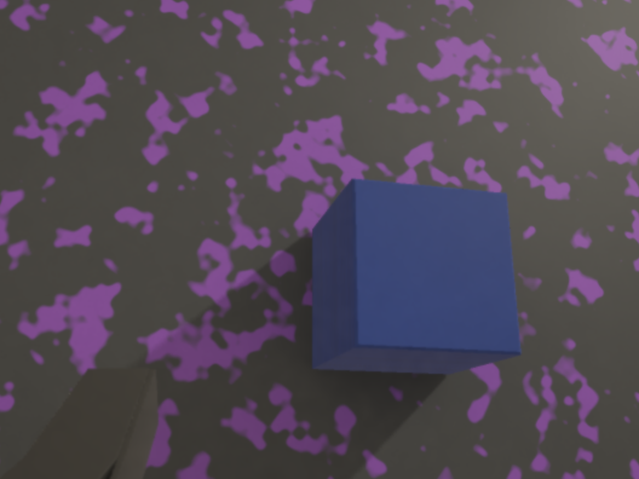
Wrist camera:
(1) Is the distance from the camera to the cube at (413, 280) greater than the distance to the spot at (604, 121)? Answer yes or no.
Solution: no
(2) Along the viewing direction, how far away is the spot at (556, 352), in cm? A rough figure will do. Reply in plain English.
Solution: The distance between the lens and the spot at (556, 352) is 16 cm.
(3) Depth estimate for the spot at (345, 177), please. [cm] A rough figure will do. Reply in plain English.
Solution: The spot at (345, 177) lies at roughly 16 cm from the camera.
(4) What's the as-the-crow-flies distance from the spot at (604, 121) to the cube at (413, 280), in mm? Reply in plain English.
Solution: A string stretched from the spot at (604, 121) to the cube at (413, 280) would measure 93 mm.
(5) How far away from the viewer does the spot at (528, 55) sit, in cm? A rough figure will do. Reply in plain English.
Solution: The spot at (528, 55) is at a depth of 19 cm.
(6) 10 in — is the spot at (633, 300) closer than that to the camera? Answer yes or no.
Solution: yes
